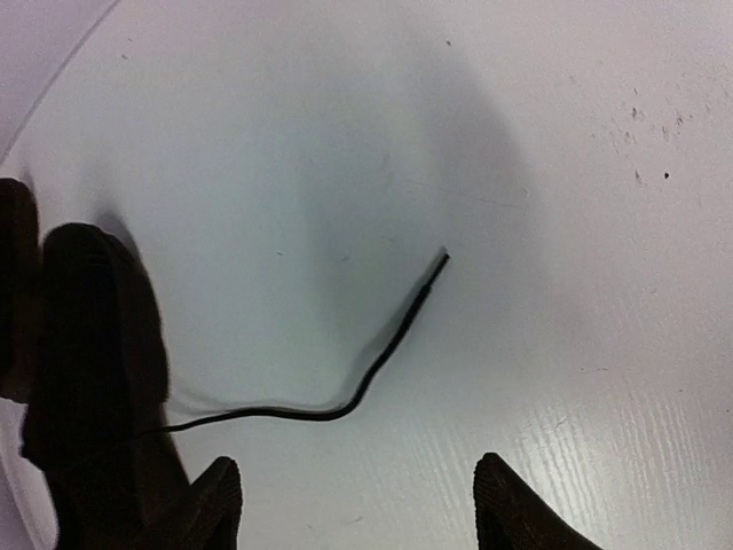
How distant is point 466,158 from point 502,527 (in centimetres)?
16.2

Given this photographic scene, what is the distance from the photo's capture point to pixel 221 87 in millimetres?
249

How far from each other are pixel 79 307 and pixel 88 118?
0.234 meters

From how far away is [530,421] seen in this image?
16.9 cm

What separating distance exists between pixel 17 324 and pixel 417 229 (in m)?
0.408

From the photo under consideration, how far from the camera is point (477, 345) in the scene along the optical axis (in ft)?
0.594

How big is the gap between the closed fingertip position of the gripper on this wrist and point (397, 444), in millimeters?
109

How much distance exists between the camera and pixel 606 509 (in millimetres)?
150

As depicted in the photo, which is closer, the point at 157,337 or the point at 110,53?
the point at 157,337

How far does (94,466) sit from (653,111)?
381mm

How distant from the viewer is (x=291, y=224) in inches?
8.73

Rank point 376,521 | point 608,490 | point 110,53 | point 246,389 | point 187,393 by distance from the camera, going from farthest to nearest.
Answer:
point 110,53
point 187,393
point 246,389
point 376,521
point 608,490

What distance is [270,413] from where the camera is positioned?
225 mm

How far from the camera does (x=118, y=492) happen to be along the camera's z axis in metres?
0.198

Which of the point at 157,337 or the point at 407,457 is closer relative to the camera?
the point at 407,457

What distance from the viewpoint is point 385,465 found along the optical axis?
197 mm

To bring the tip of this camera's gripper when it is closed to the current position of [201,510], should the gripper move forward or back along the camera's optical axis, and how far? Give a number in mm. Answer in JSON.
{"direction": "back", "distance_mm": 26}

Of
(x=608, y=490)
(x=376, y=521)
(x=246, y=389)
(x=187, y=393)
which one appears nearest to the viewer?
(x=608, y=490)

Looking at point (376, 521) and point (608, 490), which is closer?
point (608, 490)

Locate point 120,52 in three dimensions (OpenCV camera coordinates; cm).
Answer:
(-24.6, -23.1, 31.2)

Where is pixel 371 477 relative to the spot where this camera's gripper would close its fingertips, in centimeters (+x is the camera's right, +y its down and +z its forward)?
(0.5, 6.0, 10.5)

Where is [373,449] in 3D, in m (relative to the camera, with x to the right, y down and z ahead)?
(0.008, 0.094, 0.199)

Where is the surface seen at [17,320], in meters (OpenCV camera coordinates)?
(-0.359, 0.047, 0.307)

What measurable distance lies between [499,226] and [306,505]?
197 mm

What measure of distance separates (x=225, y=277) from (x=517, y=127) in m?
0.190

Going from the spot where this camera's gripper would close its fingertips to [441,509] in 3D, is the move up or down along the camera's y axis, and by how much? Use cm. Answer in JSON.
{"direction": "down", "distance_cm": 7.4}

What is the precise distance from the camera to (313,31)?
8.71 inches
